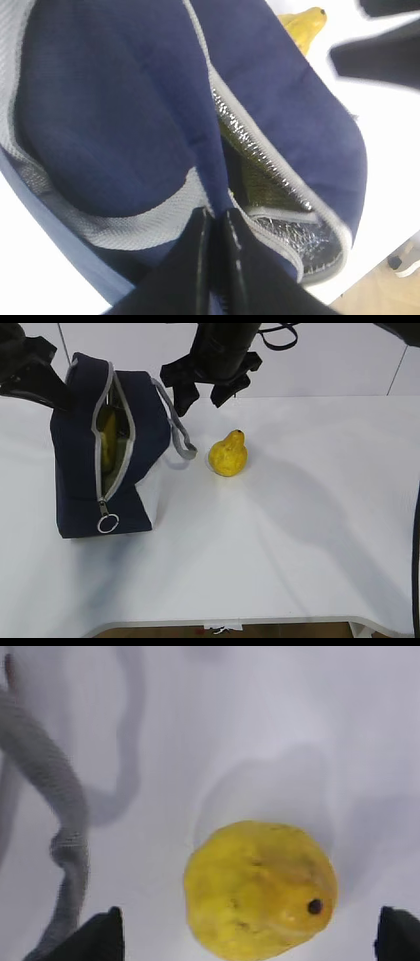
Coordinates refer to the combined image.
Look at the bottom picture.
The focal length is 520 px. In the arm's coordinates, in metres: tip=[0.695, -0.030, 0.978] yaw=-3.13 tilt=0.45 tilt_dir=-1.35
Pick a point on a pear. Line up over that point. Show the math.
Pear: pixel (261, 891)
Going straight down, the gripper lands at: (268, 897)
Error right in the image ~ -0.003 m
Error up in the image ~ 0.002 m
Image right, in the arm's axes = (cos(yaw), sin(yaw)) = (cos(-3.13), sin(-3.13)) = (-1.000, -0.012)
Image up, in the arm's axes = (-sin(yaw), cos(yaw)) = (0.012, -1.000)
Move = error right * image right + error up * image up = -0.003 * (-1.000, -0.012) + 0.002 * (0.012, -1.000) = (0.003, -0.002) m
Goal = tip + move = (0.695, -0.030) + (0.003, -0.002) = (0.698, -0.032) m
Length of the move = sqrt(0.003**2 + (-0.002)**2) = 0.004 m
Lined up to begin with (within 0.02 m)? 0.004 < 0.02, so yes
